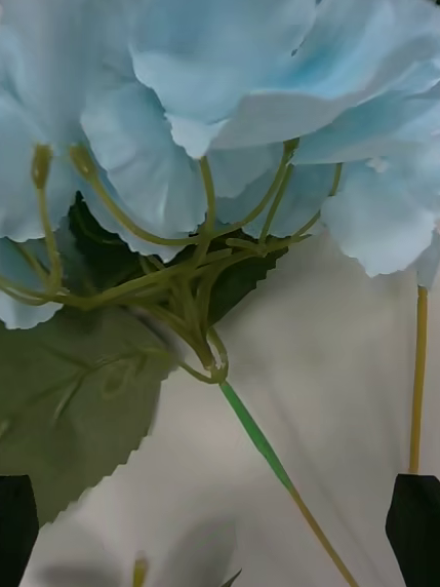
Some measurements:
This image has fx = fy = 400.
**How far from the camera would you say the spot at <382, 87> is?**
The distance between the lens and the spot at <382, 87> is 7.9 cm.

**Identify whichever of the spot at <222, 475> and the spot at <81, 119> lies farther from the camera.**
Of the spot at <222, 475> and the spot at <81, 119>, the one sitting further away is the spot at <222, 475>.

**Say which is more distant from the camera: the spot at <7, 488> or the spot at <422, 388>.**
Comparing how far the spot at <7, 488> and the spot at <422, 388> are from the camera, the farther is the spot at <422, 388>.

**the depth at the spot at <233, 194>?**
The z-distance from the camera to the spot at <233, 194> is 9.6 cm.

